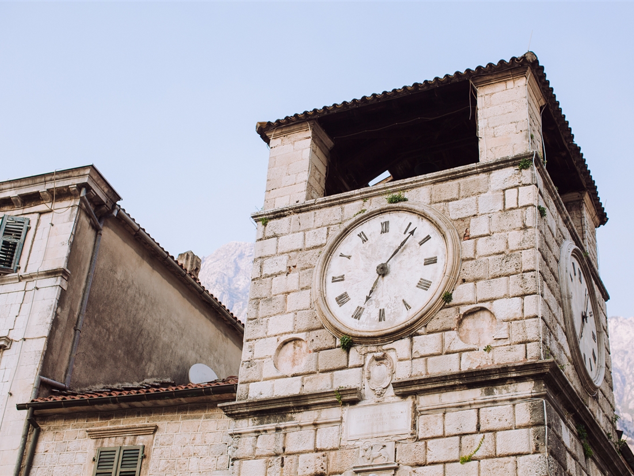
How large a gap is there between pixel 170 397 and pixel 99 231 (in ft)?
14.3

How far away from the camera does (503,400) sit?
7.63 m

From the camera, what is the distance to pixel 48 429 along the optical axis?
465 inches

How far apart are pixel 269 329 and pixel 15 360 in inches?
209

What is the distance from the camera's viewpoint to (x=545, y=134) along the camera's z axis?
10962 mm

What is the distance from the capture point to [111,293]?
1414cm

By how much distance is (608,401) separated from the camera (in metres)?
10.4

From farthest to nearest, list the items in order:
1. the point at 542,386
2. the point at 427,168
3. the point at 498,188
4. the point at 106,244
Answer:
the point at 106,244
the point at 427,168
the point at 498,188
the point at 542,386

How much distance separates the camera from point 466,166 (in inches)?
365

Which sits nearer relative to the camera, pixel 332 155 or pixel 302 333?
pixel 302 333

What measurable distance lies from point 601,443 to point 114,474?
617 centimetres

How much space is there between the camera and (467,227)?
8901 millimetres

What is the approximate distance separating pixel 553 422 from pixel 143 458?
572 centimetres

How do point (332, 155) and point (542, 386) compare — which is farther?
point (332, 155)

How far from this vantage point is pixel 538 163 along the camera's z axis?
9090 mm

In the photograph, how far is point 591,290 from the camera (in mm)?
10663

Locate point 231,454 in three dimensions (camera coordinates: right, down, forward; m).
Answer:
(-0.90, 2.29, 8.81)

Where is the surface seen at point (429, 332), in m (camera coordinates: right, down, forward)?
(1.15, 0.96, 8.42)

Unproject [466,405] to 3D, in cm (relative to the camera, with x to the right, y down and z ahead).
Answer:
(140, 158, 778)

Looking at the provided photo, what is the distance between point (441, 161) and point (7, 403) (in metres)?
7.28

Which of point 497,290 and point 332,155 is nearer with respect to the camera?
point 497,290

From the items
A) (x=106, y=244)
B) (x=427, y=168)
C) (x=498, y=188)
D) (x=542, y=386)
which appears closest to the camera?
(x=542, y=386)

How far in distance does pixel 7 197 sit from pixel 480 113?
346 inches
